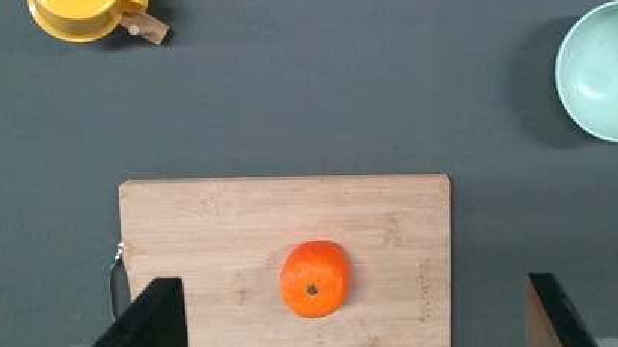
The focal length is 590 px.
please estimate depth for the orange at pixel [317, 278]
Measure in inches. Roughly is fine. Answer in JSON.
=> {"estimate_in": 21}
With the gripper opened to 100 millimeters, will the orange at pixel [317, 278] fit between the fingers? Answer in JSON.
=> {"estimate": true}
